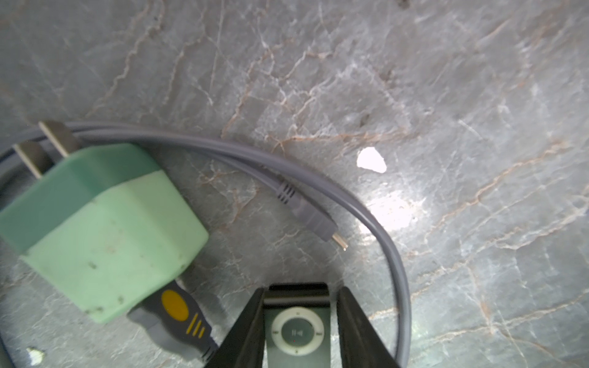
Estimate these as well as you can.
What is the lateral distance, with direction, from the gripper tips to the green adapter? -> 62 mm left
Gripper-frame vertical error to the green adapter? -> 53 mm up
